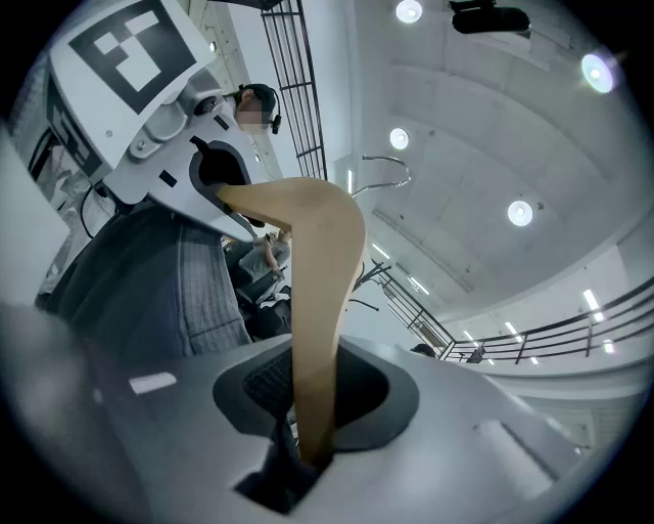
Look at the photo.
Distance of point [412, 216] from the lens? 506.1 centimeters
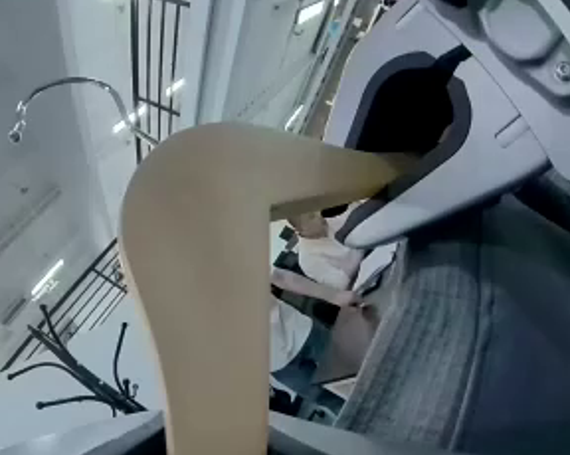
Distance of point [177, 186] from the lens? 9.5 centimeters
